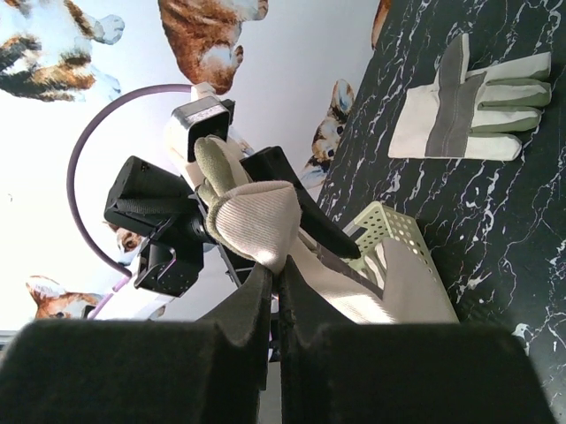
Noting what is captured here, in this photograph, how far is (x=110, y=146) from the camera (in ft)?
2.30

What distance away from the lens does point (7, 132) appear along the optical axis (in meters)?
0.64

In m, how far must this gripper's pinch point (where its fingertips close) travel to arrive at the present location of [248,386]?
0.10

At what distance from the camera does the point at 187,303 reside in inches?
35.80

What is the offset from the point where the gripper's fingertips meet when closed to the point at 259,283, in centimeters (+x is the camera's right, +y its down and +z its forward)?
(-0.5, 0.1, -4.4)

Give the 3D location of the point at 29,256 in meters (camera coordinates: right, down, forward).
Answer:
(-0.536, 0.086, 0.723)

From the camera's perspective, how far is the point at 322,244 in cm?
28.2

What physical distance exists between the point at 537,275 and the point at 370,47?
659 millimetres

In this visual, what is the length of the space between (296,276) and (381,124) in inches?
25.64

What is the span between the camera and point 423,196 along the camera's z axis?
56.6 centimetres

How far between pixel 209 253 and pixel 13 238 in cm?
40.8

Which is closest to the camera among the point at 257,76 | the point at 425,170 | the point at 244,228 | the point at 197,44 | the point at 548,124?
the point at 244,228

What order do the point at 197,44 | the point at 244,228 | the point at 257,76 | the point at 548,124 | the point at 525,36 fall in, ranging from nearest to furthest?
the point at 244,228
the point at 548,124
the point at 525,36
the point at 197,44
the point at 257,76

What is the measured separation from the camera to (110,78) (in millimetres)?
664

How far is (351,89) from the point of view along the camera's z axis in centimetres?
86.1

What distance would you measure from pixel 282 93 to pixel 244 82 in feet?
0.30

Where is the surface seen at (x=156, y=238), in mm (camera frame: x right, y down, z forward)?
(-130, 24, 356)

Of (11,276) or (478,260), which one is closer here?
(478,260)

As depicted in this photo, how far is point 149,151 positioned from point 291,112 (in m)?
0.33

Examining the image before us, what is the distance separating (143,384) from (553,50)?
0.57 metres

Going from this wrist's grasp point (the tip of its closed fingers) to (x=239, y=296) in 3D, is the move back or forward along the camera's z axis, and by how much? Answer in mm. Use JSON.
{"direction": "back", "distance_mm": 54}

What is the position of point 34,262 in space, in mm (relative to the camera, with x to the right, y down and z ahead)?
(-531, 100, 732)

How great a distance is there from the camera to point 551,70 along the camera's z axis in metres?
0.42

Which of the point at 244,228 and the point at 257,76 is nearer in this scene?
the point at 244,228

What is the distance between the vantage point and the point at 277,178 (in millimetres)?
296

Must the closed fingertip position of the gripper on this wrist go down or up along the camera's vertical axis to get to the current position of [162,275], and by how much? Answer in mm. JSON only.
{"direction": "down", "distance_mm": 46}
